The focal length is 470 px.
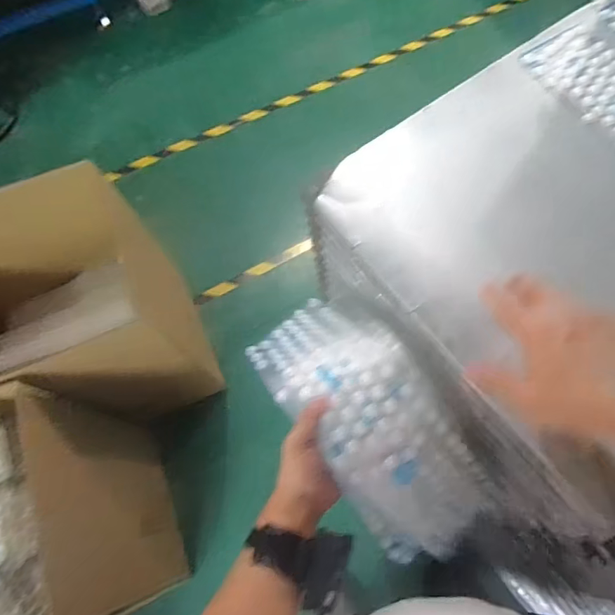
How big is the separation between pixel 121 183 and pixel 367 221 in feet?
6.050

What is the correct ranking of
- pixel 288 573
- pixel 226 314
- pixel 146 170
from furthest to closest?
1. pixel 146 170
2. pixel 226 314
3. pixel 288 573

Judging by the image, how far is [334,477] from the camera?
0.477 meters

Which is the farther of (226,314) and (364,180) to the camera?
(226,314)

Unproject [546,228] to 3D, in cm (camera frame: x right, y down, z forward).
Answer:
(28.5, -9.3, 51.8)

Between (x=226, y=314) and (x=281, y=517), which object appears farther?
(x=226, y=314)

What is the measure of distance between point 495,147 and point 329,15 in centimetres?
230.4

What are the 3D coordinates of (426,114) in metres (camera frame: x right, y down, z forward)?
(0.158, -0.250, 0.595)

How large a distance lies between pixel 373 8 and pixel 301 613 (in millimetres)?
2772

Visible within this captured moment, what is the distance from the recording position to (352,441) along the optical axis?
473 mm

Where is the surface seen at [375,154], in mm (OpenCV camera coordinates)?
(87, -187, 570)

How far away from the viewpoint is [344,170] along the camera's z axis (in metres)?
0.562

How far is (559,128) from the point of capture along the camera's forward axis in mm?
561

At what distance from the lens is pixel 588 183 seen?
1.725ft

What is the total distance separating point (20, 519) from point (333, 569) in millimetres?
787

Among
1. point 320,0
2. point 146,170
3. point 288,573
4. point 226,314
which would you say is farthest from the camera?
point 320,0

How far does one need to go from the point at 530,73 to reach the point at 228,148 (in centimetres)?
180.8

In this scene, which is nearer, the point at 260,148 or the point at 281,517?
the point at 281,517

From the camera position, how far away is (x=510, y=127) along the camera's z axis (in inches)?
22.67

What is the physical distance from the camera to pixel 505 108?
58.7 centimetres

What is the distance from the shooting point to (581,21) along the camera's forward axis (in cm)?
60.9

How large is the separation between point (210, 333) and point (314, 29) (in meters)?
1.736

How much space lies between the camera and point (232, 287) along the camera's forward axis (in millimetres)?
1759
